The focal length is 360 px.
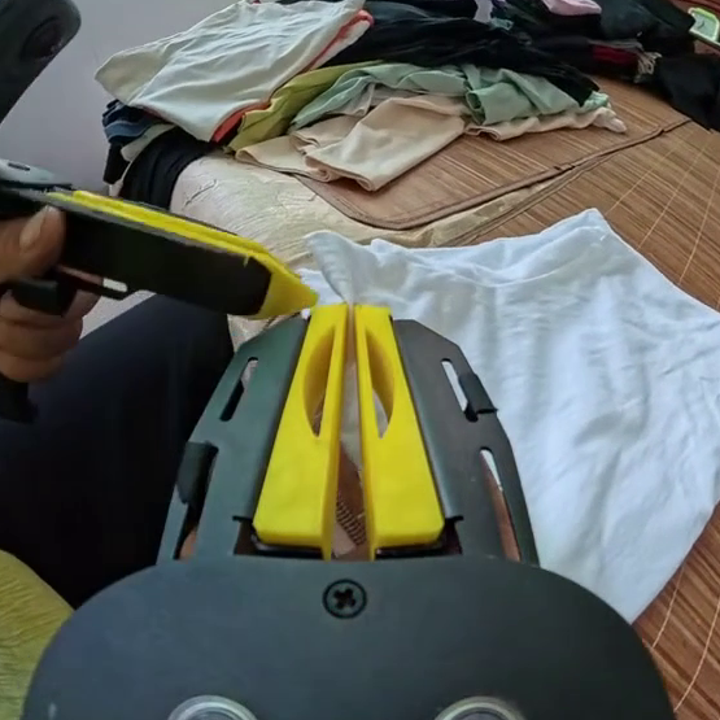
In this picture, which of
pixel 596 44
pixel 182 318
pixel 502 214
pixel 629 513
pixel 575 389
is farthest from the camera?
pixel 596 44

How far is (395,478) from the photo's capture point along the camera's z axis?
7.2cm

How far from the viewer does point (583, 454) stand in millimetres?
239

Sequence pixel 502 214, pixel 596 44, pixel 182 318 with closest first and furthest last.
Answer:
1. pixel 182 318
2. pixel 502 214
3. pixel 596 44

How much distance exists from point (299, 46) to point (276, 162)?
0.292 metres

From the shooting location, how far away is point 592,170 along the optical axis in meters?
0.560

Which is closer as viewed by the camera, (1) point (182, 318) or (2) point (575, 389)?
(2) point (575, 389)

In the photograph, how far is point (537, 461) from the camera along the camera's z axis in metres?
0.234

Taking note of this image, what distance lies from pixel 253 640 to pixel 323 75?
0.764 metres

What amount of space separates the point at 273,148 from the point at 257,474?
2.039 ft

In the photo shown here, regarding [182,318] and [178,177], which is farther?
[178,177]

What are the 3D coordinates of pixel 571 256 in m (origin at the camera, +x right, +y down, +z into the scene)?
(0.243, -0.114, 0.364)

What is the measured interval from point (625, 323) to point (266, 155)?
573 mm

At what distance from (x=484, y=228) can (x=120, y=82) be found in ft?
2.530

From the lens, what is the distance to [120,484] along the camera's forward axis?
239mm

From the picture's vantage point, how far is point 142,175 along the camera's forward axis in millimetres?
562

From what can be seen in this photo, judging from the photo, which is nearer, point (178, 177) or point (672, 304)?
point (672, 304)

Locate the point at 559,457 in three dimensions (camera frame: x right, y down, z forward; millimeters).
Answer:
(143, 72, 236)

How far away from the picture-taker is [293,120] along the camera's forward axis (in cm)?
56.7

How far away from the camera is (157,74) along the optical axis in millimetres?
522

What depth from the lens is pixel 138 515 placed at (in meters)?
0.238

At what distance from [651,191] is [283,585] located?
0.849 m

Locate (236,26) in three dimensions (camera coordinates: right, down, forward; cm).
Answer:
(-28.4, -75.2, 58.1)
